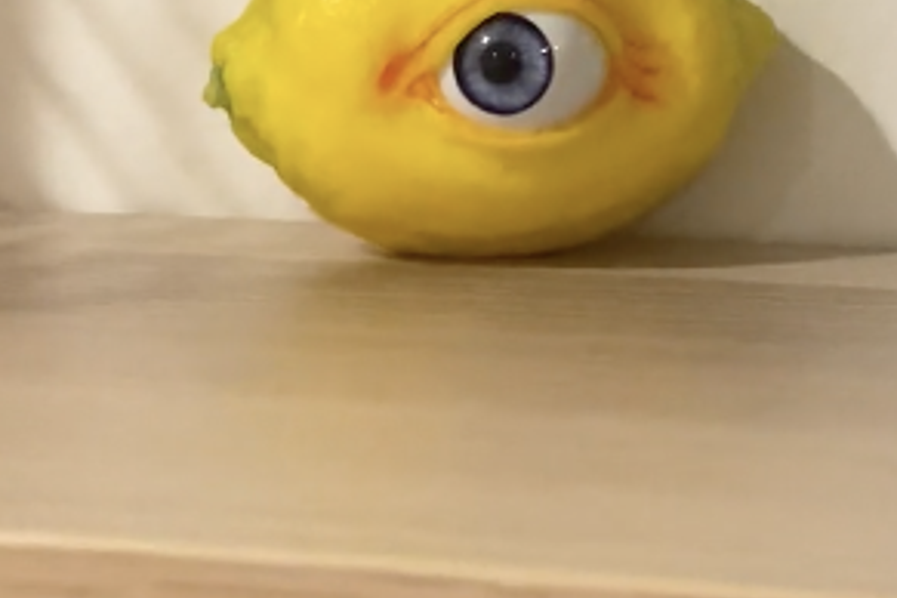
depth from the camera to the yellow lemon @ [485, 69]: 467 millimetres.
